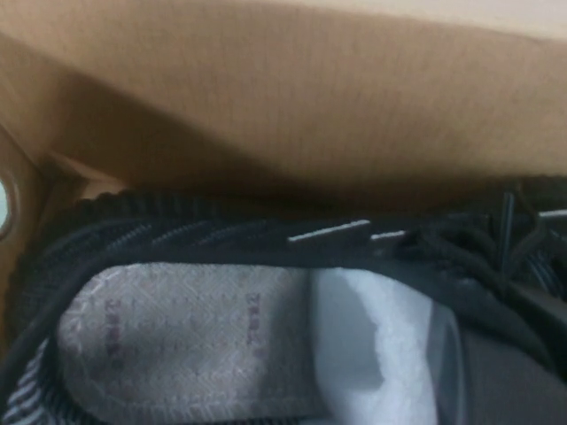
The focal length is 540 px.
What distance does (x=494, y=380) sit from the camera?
0.240ft

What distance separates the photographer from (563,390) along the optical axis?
7.1 centimetres

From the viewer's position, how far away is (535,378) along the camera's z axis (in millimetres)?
73

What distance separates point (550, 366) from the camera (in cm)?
7.8

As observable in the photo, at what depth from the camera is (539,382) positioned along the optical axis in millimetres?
72

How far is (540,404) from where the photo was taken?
6.5 centimetres

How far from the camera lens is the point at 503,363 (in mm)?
78

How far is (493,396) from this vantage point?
0.068m
